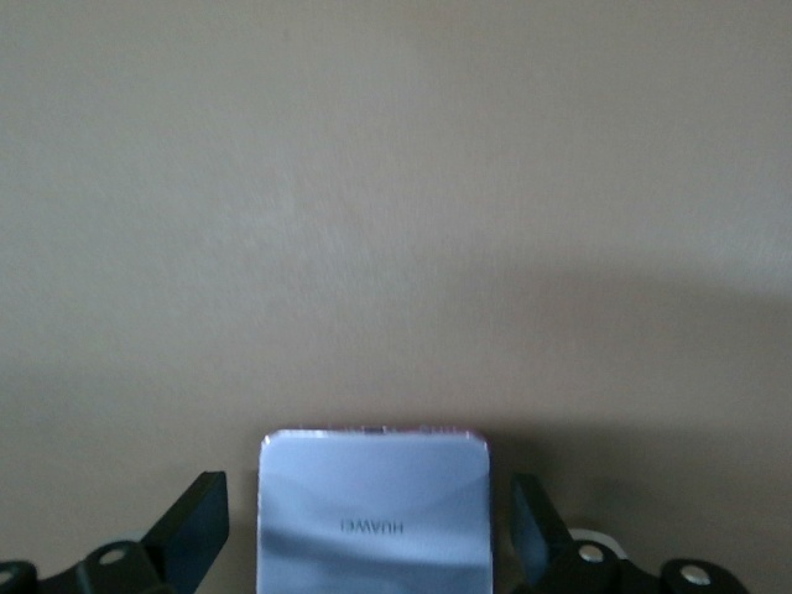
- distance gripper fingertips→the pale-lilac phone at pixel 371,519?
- 17 millimetres
